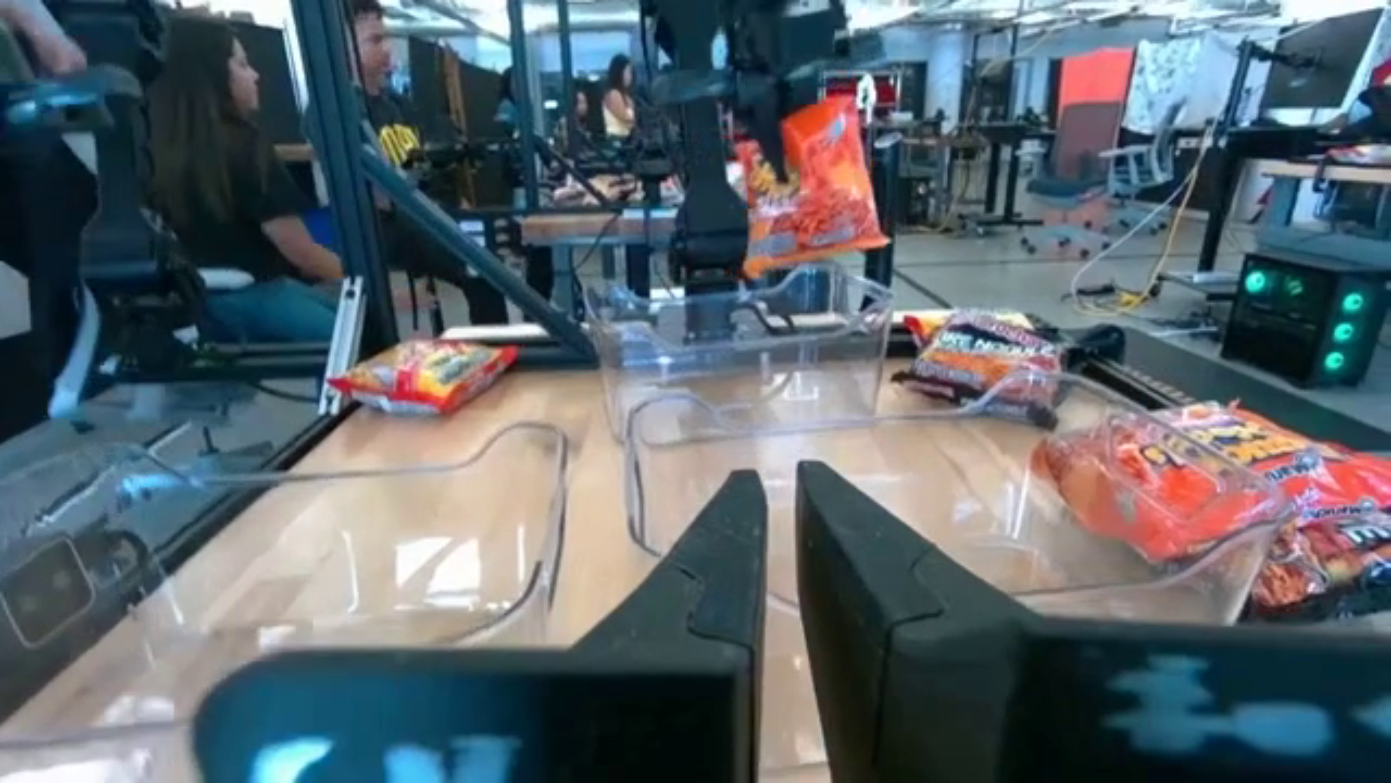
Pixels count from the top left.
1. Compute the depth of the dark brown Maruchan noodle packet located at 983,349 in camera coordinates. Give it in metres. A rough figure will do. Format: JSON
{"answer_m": 0.63}
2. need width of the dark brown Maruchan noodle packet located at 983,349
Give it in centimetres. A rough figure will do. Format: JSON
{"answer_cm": 11}
